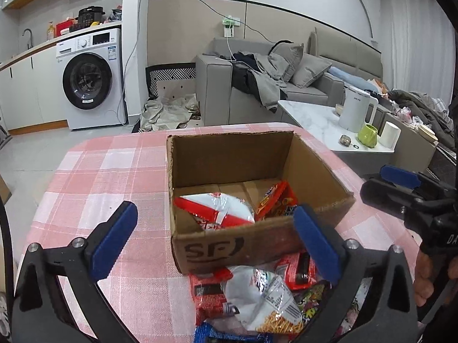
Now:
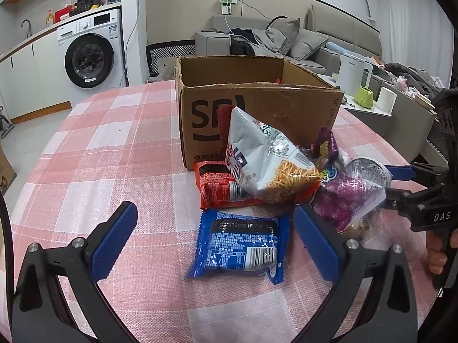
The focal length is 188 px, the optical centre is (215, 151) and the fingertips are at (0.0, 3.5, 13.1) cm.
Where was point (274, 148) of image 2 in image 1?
[268, 295]
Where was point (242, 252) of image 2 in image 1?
out of view
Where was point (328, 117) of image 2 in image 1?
[337, 218]
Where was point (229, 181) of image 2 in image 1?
[222, 302]
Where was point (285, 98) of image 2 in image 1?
[290, 230]
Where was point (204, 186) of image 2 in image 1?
[199, 309]
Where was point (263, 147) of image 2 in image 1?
[257, 302]
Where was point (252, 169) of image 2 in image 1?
[244, 317]
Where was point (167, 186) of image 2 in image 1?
[163, 291]
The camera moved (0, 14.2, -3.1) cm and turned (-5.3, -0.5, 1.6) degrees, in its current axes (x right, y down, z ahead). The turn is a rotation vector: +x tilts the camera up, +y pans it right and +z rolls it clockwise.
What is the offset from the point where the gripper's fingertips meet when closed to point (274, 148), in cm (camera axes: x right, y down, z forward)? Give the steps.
Match in image 1: (268, 295)
Lens distortion: too large to triangulate
Depth ≈ 19.1 cm
Right of the camera ≈ 6.2 cm
Down from the camera ≈ -0.3 cm
Offset = (right, down, depth) - fingertips = (6.2, -0.3, 19.1) - (0.0, 3.5, 13.1) = (6.2, -3.8, 6.0) cm
If I closed now, would that point be between the fingertips? no
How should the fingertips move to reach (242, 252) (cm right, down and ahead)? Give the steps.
Match in image 1: out of view, so can't triangulate
Depth ≈ 16.2 cm
Right of the camera ≈ 2.6 cm
Down from the camera ≈ 9.8 cm
Offset = (right, down, depth) - fingertips = (2.6, 9.8, 16.2) - (0.0, 3.5, 13.1) = (2.6, 6.3, 3.1) cm
If I closed now, would that point be between the fingertips? no
